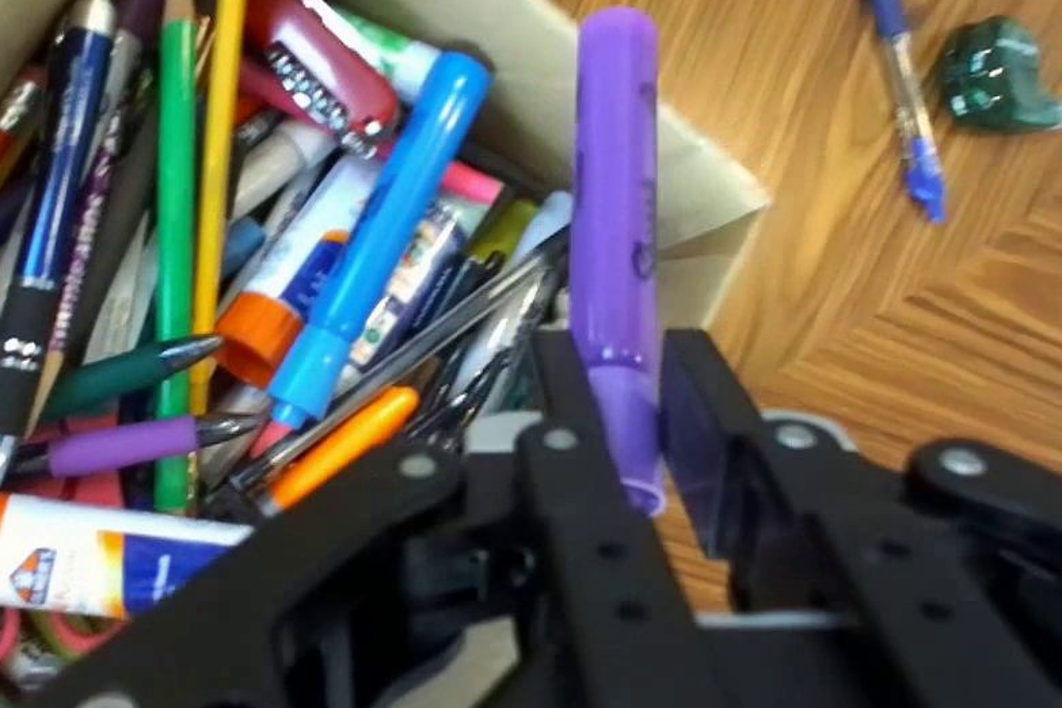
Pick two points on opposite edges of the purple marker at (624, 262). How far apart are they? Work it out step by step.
Actual size ≈ 1.6 cm
Edge pixels: (569, 264), (656, 262)
Apparent size = √((656 − 569)² + (264 − 262)²) = 87 px
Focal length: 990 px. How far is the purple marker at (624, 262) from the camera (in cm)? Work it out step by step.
Distance from the camera = focal length × actual size / apparent size = 990 × 1.6 / 87 = 18.2 cm
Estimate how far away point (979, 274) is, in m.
0.464
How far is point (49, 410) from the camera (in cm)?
26.2
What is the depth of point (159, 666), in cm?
8.8
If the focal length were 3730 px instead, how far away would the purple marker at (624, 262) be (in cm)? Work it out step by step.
Distance from the camera = focal length × actual size / apparent size = 3730 × 1.6 / 87 = 68.6 cm
